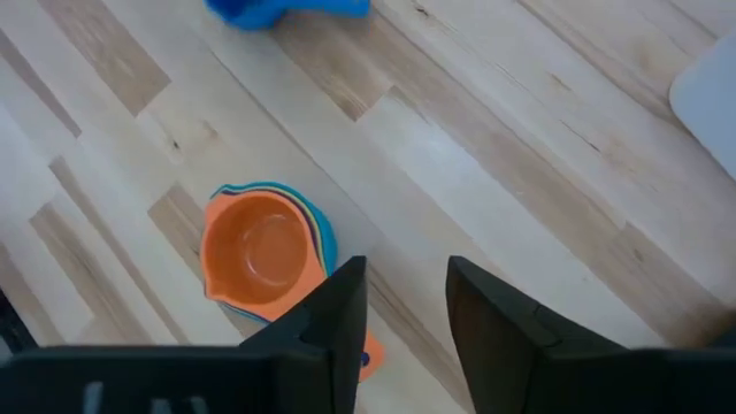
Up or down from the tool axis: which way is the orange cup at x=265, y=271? down
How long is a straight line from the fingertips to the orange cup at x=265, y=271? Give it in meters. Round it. 0.19 m
